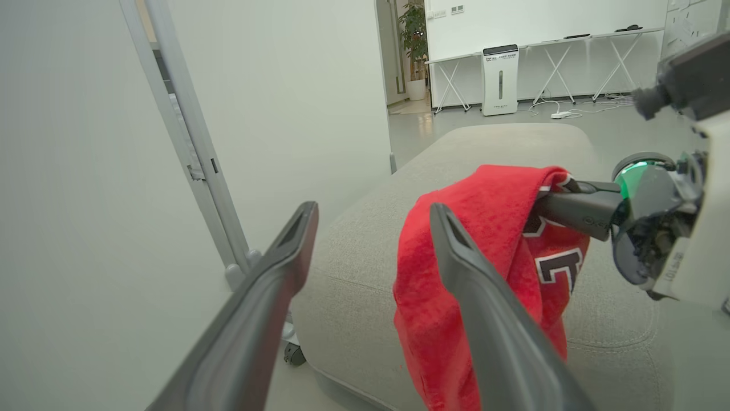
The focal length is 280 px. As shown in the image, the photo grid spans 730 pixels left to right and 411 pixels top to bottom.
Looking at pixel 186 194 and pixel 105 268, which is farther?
pixel 186 194

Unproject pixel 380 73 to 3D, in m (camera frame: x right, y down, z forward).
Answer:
(0.071, -0.582, 1.300)

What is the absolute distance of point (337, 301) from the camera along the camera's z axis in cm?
43.5

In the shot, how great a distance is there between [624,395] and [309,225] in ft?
1.247

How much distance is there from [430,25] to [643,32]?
2.113 metres

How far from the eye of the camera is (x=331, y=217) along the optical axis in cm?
104.0

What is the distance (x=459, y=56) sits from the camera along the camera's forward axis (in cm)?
339.2

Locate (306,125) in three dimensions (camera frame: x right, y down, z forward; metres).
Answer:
(-0.188, -0.236, 0.904)

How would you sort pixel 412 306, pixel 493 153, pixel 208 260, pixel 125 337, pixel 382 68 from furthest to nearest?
pixel 382 68
pixel 493 153
pixel 208 260
pixel 125 337
pixel 412 306

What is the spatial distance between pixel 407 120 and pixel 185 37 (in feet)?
11.183

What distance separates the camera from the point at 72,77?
423mm

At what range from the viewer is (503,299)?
0.219ft

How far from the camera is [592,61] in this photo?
271.1cm

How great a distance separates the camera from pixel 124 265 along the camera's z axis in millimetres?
502

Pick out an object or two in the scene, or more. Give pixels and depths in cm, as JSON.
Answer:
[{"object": "jersey", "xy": [490, 205], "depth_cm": 17.0}]

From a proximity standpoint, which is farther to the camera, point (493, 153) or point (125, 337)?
point (493, 153)

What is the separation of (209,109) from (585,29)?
140.91 inches

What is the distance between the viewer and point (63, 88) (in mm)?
414
